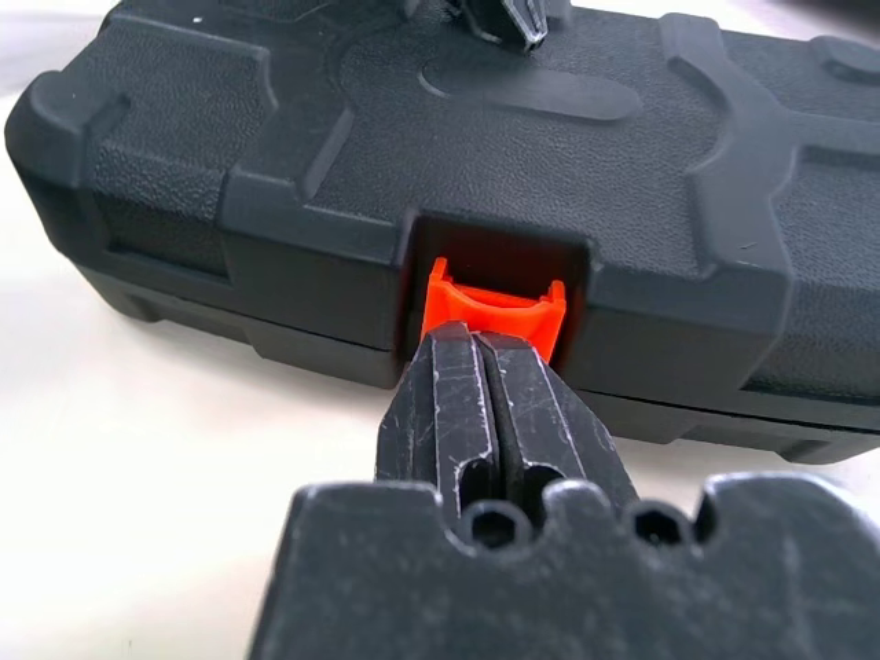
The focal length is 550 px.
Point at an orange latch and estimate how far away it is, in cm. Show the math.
Location: (494, 307)
Edges: (426, 297), (563, 320)
Size in pixels = √((563 - 426)² + (320 - 297)²) = 139 px
Real size ≈ 2.7 cm
Depth = focal length · real size / size in pixels = 550 · 2.7 / 139 = 10.7 cm
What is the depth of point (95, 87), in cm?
12.4
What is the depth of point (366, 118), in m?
0.127
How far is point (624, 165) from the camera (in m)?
0.125
